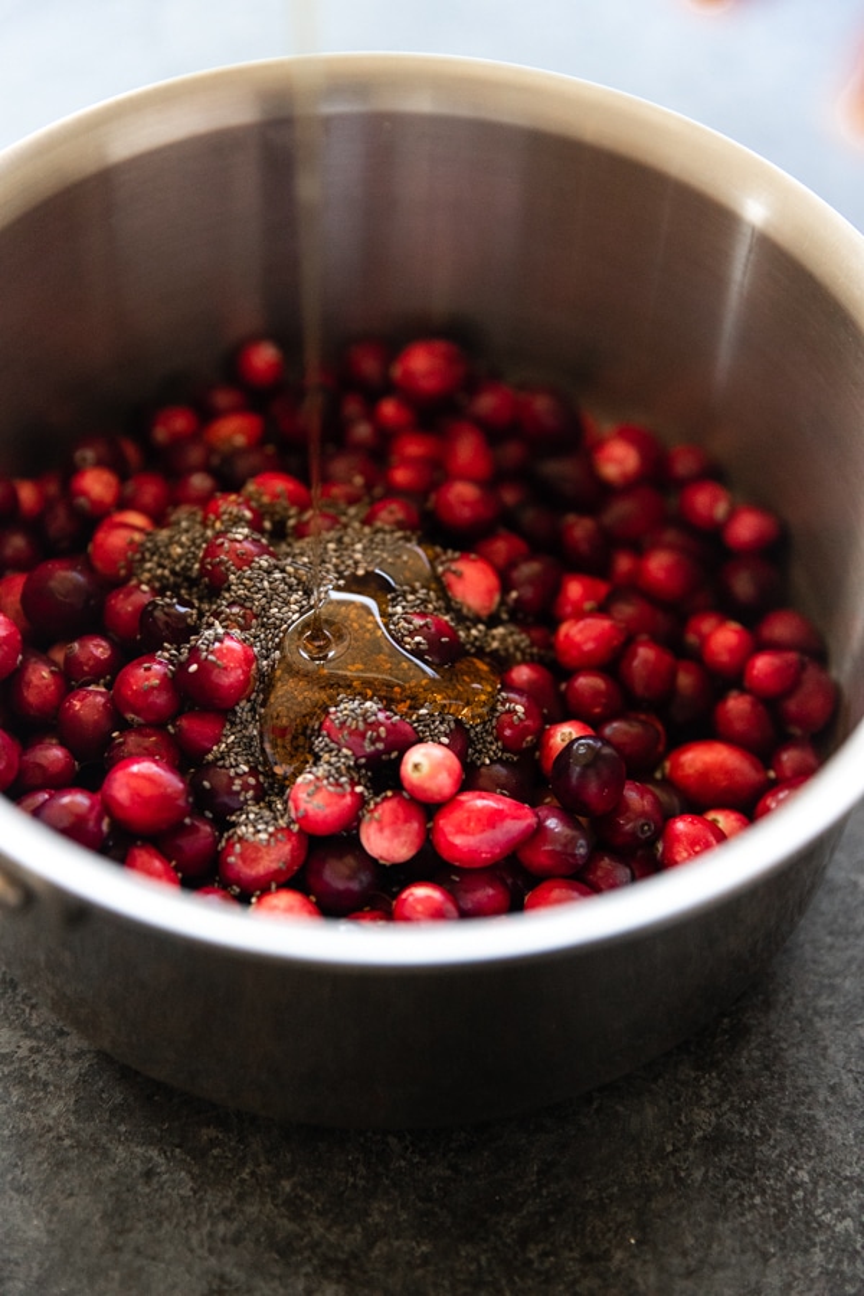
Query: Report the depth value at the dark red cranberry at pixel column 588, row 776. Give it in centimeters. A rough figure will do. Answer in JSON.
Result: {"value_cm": 39}
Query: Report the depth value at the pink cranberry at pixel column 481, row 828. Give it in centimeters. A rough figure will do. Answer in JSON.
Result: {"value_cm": 38}
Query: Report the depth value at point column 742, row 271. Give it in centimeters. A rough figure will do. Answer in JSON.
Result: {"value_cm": 44}
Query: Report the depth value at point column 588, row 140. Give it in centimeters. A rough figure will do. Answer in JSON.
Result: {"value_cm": 44}
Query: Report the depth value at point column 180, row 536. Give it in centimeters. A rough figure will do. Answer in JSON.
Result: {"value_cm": 44}
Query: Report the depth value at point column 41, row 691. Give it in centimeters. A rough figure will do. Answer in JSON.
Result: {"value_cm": 41}
